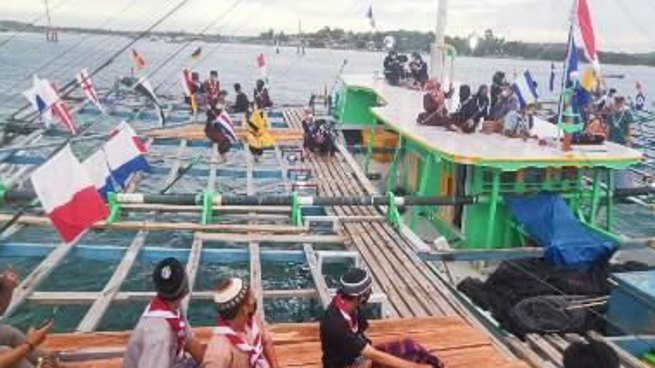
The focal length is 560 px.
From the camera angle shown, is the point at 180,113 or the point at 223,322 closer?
the point at 223,322

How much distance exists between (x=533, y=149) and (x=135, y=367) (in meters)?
8.30

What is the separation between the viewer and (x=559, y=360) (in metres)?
6.17

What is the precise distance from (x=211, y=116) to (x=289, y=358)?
12.8 m

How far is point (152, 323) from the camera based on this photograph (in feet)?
15.1

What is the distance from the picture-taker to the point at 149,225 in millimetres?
11028

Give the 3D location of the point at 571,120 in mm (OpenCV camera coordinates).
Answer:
(5174, -1372, 11479)

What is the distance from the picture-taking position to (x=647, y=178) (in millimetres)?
17779

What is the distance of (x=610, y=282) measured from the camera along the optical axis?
851 cm

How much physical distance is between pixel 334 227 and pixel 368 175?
6188 mm

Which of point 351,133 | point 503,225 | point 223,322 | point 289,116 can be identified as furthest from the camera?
point 289,116

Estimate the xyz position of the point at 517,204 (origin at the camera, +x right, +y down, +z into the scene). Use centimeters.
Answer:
(370, 39, 1055)

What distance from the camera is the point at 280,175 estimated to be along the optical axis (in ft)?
54.5

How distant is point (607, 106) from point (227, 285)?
1995cm

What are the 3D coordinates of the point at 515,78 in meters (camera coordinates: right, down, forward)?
(3.96, -2.22, 11.56)

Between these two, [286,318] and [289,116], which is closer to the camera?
[286,318]

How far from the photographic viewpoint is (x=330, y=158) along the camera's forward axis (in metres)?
17.9

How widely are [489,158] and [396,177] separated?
6.91m

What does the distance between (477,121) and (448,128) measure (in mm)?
746

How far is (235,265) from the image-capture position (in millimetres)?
12070

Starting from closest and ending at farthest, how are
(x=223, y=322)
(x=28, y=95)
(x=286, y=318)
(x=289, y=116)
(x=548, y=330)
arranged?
1. (x=223, y=322)
2. (x=548, y=330)
3. (x=286, y=318)
4. (x=28, y=95)
5. (x=289, y=116)

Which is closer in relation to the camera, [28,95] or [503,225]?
[503,225]

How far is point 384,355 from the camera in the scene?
507 cm
